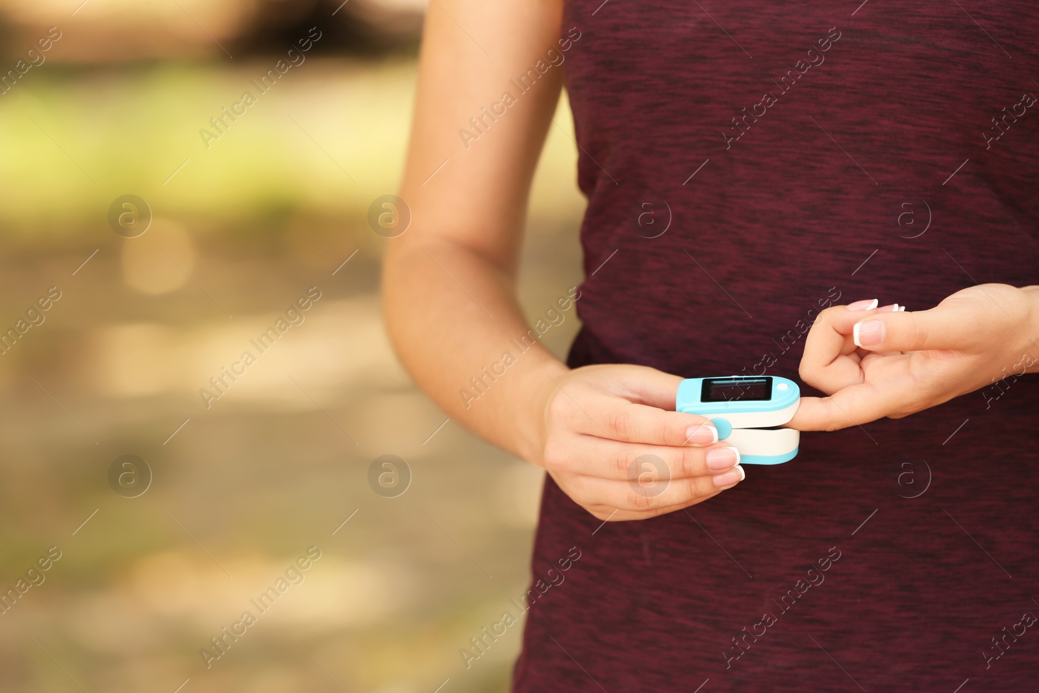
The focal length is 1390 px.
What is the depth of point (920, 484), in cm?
64.6
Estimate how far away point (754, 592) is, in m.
0.658
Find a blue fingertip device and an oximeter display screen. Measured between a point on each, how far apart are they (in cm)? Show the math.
Blue fingertip device: pixel (747, 414), depth ≈ 61.3 cm
Oximeter display screen: pixel (737, 390), depth ≈ 61.9 cm
Gap across the image ≈ 1.1 cm
Depth gap = 61.9 − 61.3 = 0.6 cm
Total distance = √(gap across the image² + depth gap²) = √(1.1² + 0.6²) = 1.3 cm
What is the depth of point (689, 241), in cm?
67.7
